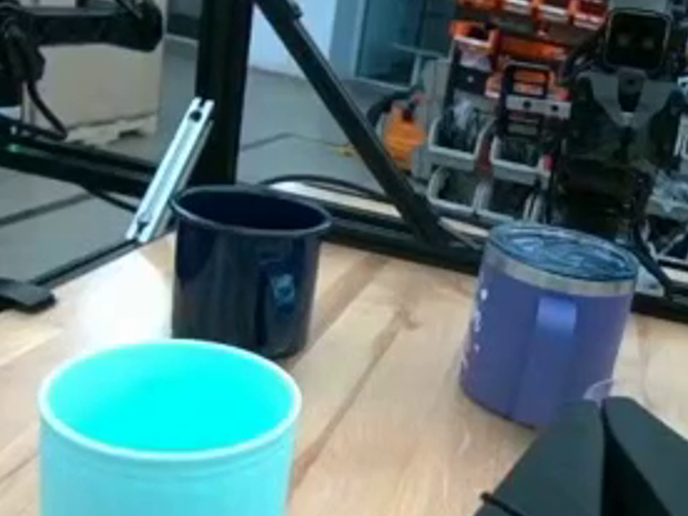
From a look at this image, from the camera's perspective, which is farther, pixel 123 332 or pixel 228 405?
pixel 123 332

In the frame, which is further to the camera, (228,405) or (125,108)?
(125,108)

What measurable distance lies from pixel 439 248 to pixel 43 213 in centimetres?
285.9

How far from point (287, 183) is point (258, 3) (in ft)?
0.782

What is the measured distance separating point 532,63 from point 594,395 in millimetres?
1874

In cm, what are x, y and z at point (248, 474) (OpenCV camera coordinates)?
(-3.0, 7.3, 27.8)

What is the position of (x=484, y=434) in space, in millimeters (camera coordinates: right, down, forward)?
(84, 106, 472)

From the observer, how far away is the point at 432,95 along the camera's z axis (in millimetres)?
2434

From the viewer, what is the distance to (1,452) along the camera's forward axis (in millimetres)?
411

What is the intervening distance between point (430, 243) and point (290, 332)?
0.266 meters

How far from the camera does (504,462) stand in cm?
44.3

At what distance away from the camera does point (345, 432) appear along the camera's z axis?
0.460 metres

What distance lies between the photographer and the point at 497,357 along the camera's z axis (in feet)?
1.592

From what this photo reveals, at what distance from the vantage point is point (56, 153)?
86.7 cm

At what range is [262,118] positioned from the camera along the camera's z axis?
5061 millimetres

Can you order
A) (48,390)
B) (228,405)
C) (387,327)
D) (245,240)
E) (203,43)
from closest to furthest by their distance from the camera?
(48,390) < (228,405) < (245,240) < (387,327) < (203,43)

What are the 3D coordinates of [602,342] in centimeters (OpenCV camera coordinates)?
(15.6, 5.1, 46.8)

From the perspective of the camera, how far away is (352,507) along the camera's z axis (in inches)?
15.51

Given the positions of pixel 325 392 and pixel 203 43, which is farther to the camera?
pixel 203 43

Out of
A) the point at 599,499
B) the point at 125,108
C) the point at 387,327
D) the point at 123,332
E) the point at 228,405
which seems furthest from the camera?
the point at 125,108

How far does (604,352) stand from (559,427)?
40.8 centimetres

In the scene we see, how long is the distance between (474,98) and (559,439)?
229.3 cm

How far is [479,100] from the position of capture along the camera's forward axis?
2.296 meters
